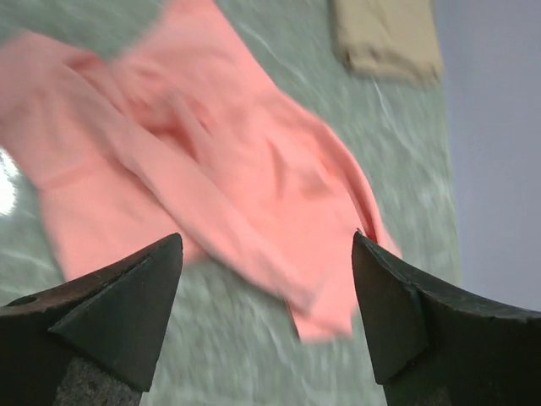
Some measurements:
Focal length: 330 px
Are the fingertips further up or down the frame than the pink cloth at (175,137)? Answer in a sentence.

The fingertips are further down in the frame.

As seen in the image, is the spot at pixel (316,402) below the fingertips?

Yes.

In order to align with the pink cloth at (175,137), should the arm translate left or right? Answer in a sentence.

To center on the pink cloth, the arm must translate left.

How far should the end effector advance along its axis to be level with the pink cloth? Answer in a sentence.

The fingertips would draw even with the pink cloth after a forward move of 7.7 in.

